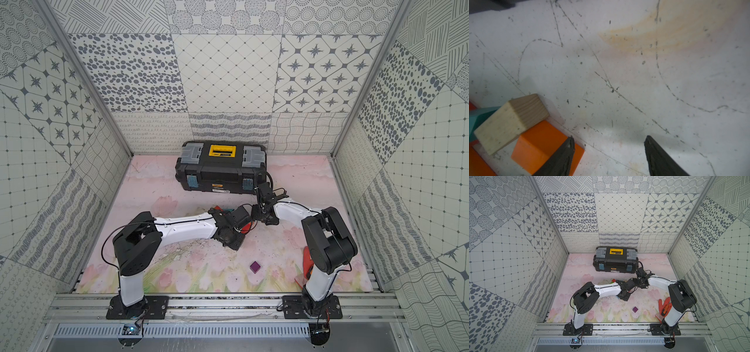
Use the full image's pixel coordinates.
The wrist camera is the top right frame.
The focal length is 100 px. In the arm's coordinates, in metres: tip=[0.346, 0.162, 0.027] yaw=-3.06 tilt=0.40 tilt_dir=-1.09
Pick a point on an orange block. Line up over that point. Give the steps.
Orange block: at (537, 144)
Where the gripper would land: (610, 135)
Gap right in the image ≈ -0.064 m
Gap up in the image ≈ 0.000 m
Image right, in the arm's axes = (cos(yaw), sin(yaw)) = (cos(-3.06), sin(-3.06)) = (-0.997, -0.082)
Image up, in the arm's axes = (-sin(yaw), cos(yaw)) = (0.082, -0.997)
Move = gap right · image right + gap up · image up = -0.064 · (-0.997, -0.082) + 0.000 · (0.082, -0.997) = (0.064, 0.005) m
New position = tip + move = (0.346, 0.162) + (0.064, 0.005) = (0.410, 0.167) m
Length of the move = √(0.064² + 0.005²) = 0.064 m
Lined up already (within 0.02 m)? 0.064 ≥ 0.02, so no
